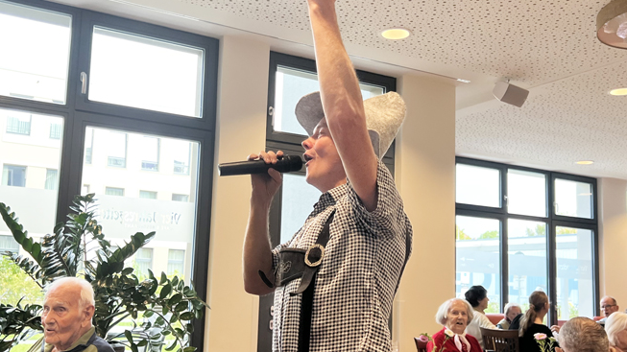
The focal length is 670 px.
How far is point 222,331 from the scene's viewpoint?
15.3 feet

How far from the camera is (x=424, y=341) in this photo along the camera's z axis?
4500 millimetres

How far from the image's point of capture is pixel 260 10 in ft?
14.3

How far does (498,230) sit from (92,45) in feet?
22.3

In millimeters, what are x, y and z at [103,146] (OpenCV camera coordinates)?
(-1454, -206, 4589)

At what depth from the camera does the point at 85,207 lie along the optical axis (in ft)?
13.2

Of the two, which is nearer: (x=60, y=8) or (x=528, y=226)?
(x=60, y=8)

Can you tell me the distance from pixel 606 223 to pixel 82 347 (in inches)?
362

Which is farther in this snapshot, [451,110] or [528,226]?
[528,226]

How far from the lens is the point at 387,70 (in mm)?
5628

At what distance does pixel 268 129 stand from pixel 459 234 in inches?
198

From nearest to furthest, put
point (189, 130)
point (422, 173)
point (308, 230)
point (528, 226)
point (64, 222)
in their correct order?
1. point (308, 230)
2. point (64, 222)
3. point (189, 130)
4. point (422, 173)
5. point (528, 226)

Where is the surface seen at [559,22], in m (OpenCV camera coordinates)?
(1.60, -1.00, 4.34)

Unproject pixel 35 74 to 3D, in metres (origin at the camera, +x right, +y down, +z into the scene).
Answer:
(-1.85, -0.68, 4.39)

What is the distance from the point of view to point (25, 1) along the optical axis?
4.37 m

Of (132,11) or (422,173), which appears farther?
(422,173)

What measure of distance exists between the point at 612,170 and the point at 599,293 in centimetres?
189

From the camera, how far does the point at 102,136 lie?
15.1ft

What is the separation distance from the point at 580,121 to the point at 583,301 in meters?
4.16

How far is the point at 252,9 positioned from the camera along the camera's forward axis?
14.3 ft

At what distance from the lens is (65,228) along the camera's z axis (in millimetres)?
3911

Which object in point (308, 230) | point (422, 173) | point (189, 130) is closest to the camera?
point (308, 230)

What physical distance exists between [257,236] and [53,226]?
327 centimetres
